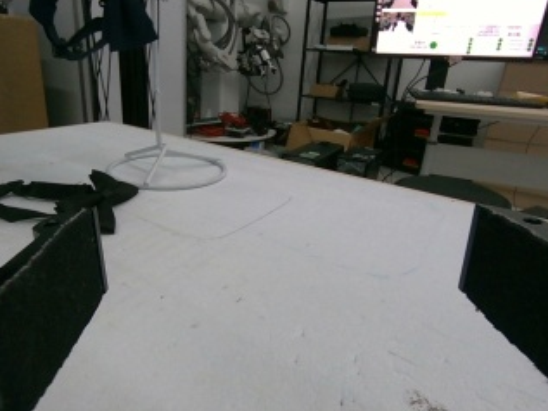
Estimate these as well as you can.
Where along the depth axis is pixel (270, 354), counting from the camera? I need it in m. Tell me briefly.
Answer: 0.18m.
How much farther than pixel (125, 211) is pixel (59, 101) from the camera? I need it in m. Tell me briefly.
Answer: That's about 1.72m.
If I'm looking through this camera, how far away is pixel (327, 97)? I need it in m. Tell me briefly.
Answer: Estimated at 3.08m.
Estimate the distance between the camera and pixel (427, 28). I need it in m. Tell me briefly.
Answer: Its depth is about 1.55m.
What's the range from the camera to pixel (256, 316)? I need it in m. Tell me briefly.
Answer: 0.21m.
What depth would a depth sensor at the camera report for pixel (401, 132)? I need it in m. Tell me briefly.
Answer: Depth: 2.78m.
How far would I have to move to get from pixel (125, 211) to pixel (256, 316) in a straight line? I need it in m. Tell me briefly.
Answer: About 0.17m.
How far from pixel (401, 132) is pixel (327, 97)? I need it in m. Tell me briefly.
Answer: 0.67m or so.
